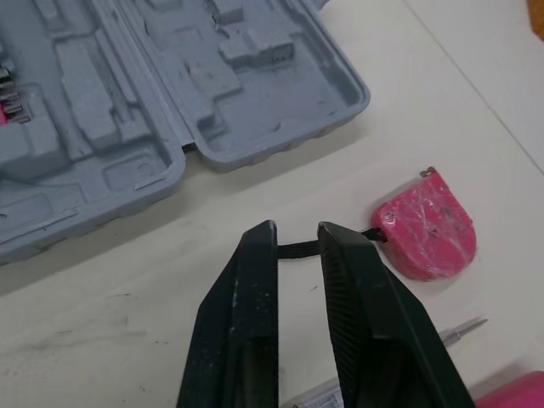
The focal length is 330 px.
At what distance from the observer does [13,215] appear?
148 millimetres

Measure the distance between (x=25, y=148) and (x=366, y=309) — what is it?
0.17 m

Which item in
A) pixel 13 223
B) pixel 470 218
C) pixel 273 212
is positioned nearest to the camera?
pixel 13 223

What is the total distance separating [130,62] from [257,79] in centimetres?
7.7

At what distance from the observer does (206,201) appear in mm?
186

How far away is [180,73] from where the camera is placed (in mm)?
195

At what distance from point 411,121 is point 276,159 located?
0.369ft

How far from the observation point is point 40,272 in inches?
6.19

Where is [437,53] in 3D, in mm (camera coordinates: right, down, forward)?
(143, -132, 282)

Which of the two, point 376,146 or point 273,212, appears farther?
point 376,146

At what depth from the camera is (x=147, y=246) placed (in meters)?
0.17

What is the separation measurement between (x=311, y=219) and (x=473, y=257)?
101mm

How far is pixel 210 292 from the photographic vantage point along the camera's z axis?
0.223 feet

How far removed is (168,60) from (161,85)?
0.060ft

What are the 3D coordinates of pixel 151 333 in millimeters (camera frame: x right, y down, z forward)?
(-58, 61, 159)

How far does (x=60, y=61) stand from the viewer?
0.18 metres

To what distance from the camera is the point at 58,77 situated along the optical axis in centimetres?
18.4

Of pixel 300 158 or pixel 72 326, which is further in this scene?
pixel 300 158

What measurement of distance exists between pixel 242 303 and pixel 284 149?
15.0cm

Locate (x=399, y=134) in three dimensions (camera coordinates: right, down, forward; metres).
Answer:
(0.092, -0.052, 0.236)

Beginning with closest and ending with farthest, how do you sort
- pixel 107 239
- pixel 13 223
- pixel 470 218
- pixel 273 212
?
pixel 13 223 < pixel 107 239 < pixel 273 212 < pixel 470 218

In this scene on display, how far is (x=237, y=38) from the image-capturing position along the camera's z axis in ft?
0.69

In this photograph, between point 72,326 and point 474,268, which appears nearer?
point 72,326
